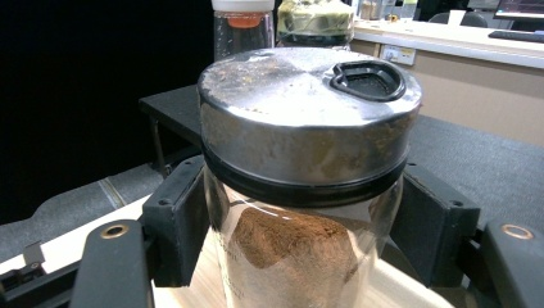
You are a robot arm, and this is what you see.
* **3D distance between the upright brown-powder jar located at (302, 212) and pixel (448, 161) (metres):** 0.22
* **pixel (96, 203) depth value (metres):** 1.36
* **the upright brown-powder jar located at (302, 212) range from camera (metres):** 0.05
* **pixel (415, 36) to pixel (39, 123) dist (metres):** 1.67
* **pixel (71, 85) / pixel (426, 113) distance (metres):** 1.63
